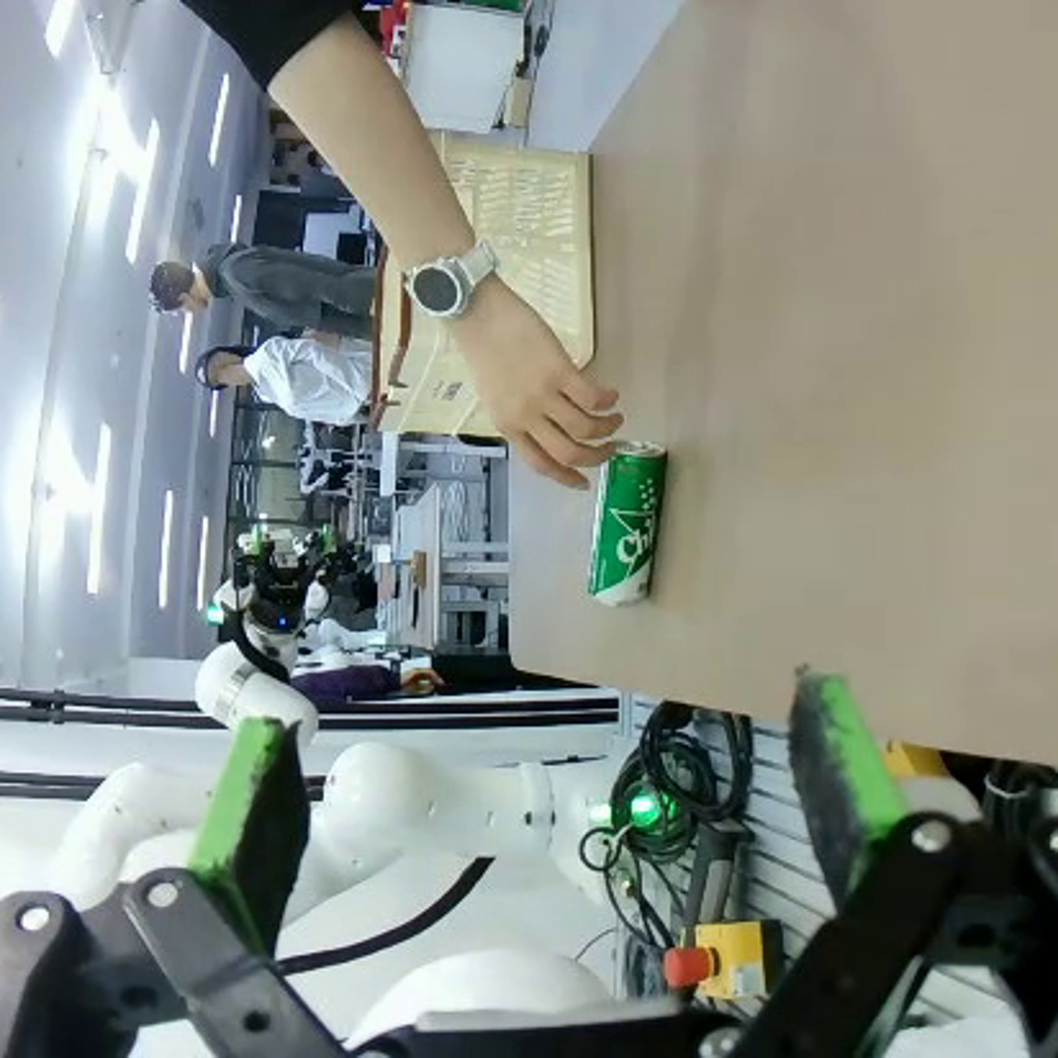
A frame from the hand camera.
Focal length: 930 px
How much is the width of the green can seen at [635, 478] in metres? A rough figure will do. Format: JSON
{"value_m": 0.05}
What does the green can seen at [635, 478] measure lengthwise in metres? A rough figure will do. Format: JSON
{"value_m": 0.15}
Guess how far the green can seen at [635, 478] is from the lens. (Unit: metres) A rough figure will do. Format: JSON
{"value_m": 0.76}
